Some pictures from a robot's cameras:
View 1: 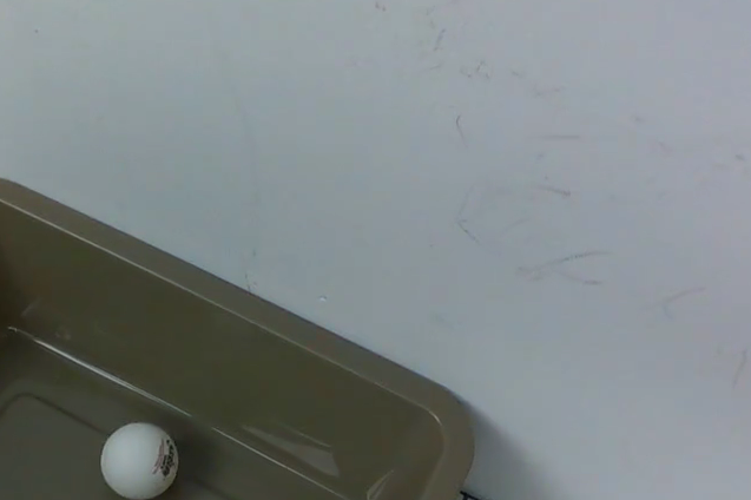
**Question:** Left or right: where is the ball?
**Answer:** left

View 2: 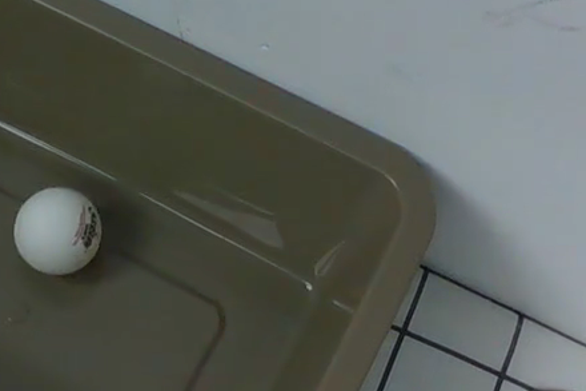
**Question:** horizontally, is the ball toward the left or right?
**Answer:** left

